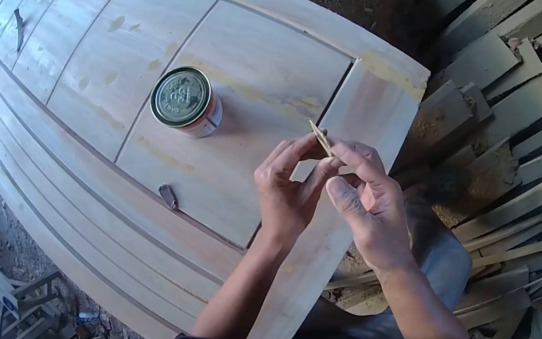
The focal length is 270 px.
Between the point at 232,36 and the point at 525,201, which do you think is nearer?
the point at 232,36

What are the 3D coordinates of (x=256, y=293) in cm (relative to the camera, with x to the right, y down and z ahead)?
(-2.4, 17.5, 35.6)

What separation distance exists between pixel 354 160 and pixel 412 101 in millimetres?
364

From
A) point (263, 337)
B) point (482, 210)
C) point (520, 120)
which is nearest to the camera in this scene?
point (263, 337)

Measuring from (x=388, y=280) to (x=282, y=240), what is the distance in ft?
0.45

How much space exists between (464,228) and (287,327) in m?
0.92

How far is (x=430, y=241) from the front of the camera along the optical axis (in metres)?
0.65

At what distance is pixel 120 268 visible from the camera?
1.713ft

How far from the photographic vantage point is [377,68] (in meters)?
0.53

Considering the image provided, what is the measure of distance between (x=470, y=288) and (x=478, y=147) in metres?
0.73

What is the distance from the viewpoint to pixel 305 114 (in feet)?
1.73

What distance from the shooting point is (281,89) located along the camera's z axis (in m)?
0.53

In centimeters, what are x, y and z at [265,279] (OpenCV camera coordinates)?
(-1.0, 15.2, 35.6)

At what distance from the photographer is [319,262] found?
0.51 m

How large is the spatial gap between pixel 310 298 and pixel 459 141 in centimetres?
83.2

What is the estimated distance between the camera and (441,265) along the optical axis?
0.54m

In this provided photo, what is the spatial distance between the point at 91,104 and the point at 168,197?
0.31 metres

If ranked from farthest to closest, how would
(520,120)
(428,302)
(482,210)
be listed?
(482,210) > (520,120) > (428,302)

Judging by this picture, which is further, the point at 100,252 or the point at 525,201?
the point at 525,201

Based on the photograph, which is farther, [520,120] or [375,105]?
[520,120]

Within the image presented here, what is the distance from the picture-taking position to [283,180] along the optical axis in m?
0.31

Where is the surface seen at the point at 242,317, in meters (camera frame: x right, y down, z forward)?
(-0.047, 0.213, 0.351)

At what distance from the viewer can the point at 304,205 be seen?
0.32 meters
